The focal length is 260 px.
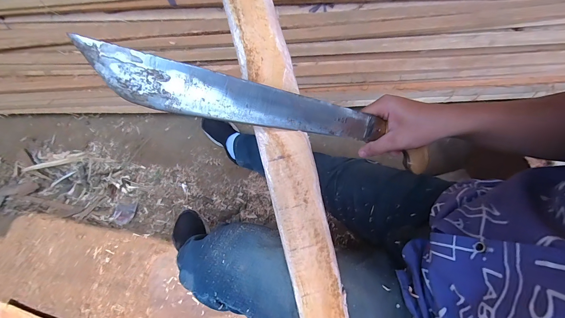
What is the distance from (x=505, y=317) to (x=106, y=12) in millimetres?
1162

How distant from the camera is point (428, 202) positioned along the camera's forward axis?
48.6 cm

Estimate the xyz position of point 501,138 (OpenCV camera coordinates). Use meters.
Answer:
(0.270, -0.025, 0.322)

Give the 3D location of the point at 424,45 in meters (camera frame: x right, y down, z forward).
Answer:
(0.386, -0.307, 0.709)

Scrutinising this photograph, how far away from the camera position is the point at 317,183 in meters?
0.31

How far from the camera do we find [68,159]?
108.8 cm

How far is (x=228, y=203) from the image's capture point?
101.3 centimetres

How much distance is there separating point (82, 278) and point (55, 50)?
2.506 ft

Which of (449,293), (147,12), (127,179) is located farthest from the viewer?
(127,179)

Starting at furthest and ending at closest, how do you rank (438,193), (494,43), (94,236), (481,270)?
(94,236), (494,43), (438,193), (481,270)

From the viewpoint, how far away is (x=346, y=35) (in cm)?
73.4

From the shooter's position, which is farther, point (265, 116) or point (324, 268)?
point (324, 268)

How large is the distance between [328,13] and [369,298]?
2.469 ft

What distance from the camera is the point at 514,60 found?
0.70m

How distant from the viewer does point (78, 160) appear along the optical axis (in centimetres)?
108.3

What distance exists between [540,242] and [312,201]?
0.20 m

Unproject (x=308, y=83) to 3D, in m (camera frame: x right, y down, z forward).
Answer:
(0.082, -0.242, 0.838)

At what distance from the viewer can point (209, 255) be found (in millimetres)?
334

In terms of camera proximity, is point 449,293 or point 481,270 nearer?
point 481,270

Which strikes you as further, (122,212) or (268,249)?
(122,212)

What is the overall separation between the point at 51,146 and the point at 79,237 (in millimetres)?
468

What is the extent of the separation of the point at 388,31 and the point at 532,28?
0.36 m

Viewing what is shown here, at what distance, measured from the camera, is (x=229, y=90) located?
0.834ft
